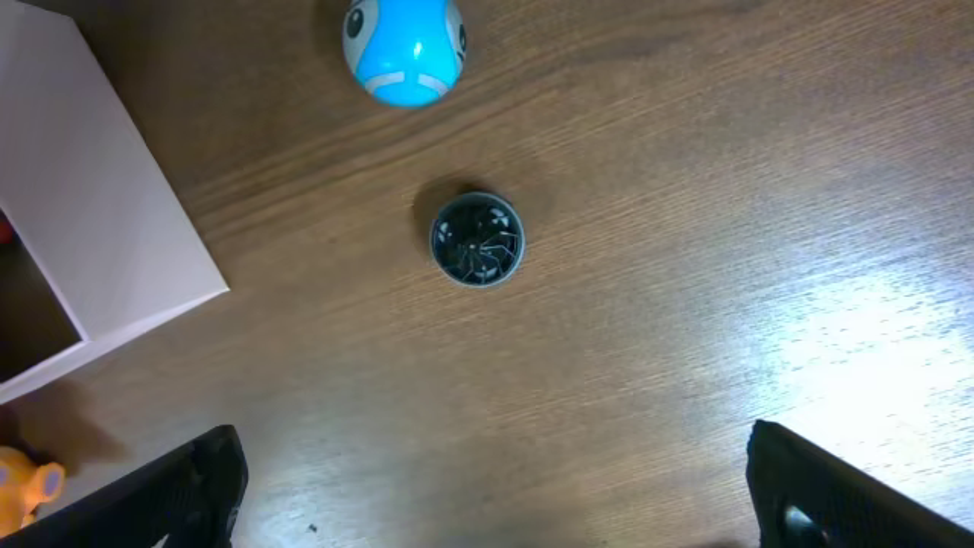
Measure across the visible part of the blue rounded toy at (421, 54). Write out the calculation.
Physical span ≈ 5.7 cm
Edge pixels: (344, 54), (464, 54)
Apparent span = 464 − 344 = 120 px
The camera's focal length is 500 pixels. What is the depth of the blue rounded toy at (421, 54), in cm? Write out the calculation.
Depth = focal length × physical span / apparent span = 500 × 5.7 / 120 = 23.8 cm
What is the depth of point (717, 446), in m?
0.301
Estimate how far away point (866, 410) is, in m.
0.284
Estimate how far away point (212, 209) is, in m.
0.313
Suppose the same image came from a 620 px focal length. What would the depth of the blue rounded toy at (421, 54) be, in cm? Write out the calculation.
Depth = focal length × physical span / apparent span = 620 × 5.7 / 120 = 29.4 cm
